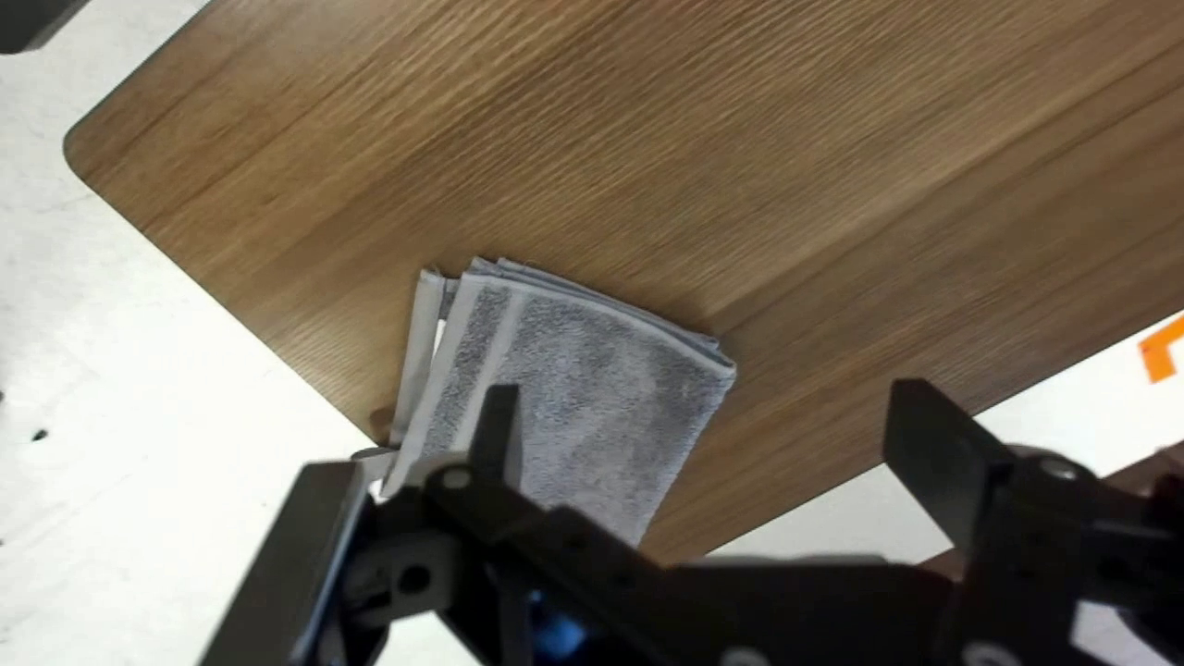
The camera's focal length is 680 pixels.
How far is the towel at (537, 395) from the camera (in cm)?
39.3
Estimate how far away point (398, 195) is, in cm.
35.4
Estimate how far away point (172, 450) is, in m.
1.209
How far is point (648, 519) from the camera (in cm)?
41.9
